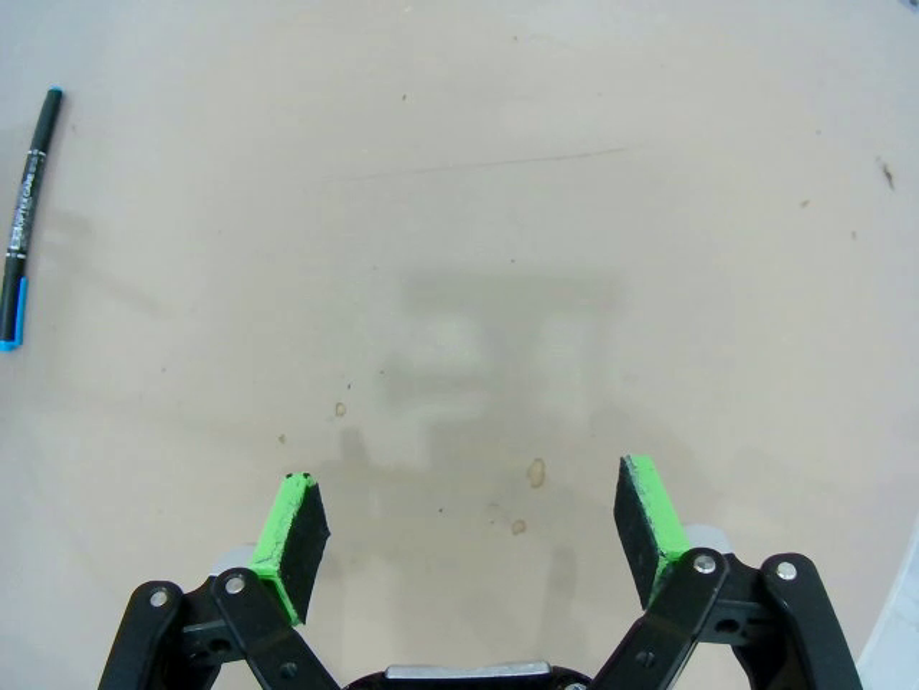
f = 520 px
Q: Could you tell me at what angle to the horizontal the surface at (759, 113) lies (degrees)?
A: 0
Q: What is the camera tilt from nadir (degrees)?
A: 1
